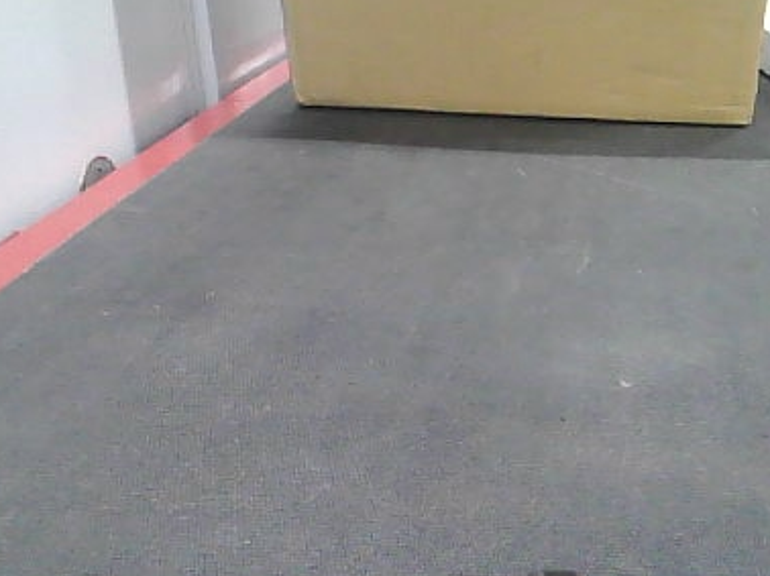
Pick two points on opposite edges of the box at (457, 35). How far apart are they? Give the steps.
Actual size ≈ 45.1 cm
Opposite edges: (288, 35), (760, 35)
Apparent size = 760 - 288 = 472 px
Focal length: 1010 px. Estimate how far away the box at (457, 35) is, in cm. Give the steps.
Depth = focal length · actual size / apparent size = 1010 · 45.1 / 472 = 96.5 cm
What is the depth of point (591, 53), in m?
0.965
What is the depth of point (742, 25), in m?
0.939
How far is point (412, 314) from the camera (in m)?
0.585
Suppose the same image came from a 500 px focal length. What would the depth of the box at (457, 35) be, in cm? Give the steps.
Depth = focal length · actual size / apparent size = 500 · 45.1 / 472 = 47.8 cm
